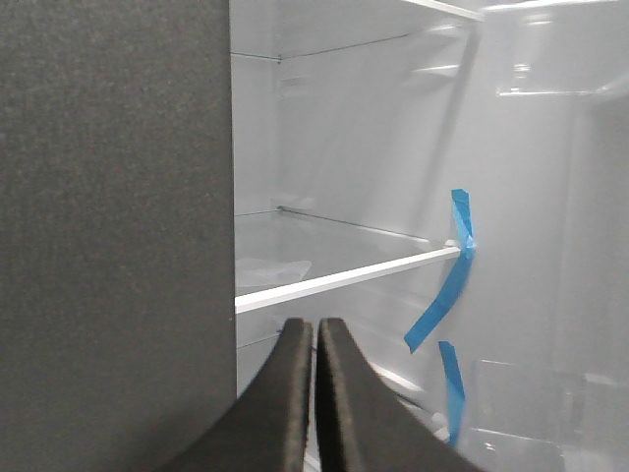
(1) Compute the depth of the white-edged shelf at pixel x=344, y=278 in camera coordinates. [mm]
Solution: 390 mm.
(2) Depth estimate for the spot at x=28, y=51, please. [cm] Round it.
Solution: 15 cm.
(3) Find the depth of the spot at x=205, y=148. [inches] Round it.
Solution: 8 in.
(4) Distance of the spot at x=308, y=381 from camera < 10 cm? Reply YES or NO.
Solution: YES.
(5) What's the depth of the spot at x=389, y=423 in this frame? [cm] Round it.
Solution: 7 cm.
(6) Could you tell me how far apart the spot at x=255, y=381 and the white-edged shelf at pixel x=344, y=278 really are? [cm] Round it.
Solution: 31 cm.
